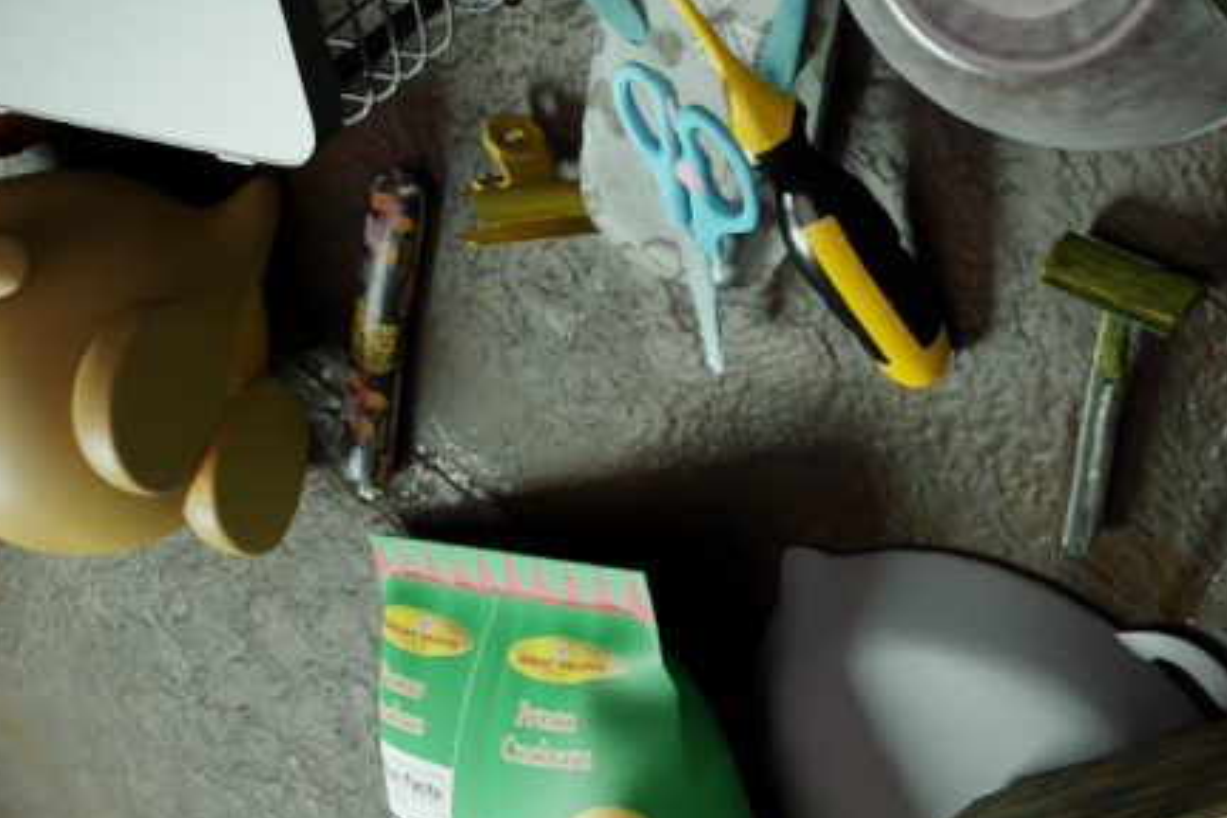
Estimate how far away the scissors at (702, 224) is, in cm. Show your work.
Edge pixels: (614, 69), (724, 371)
True size across the view ≈ 9.5 cm
Size in pixels = √((724 − 614)² + (371 − 69)²) = 321 px
Focal length ≈ 2610 px
Depth = focal length × true size ÷ size in pixels = 2610 × 9.5 ÷ 321 = 77.2 cm
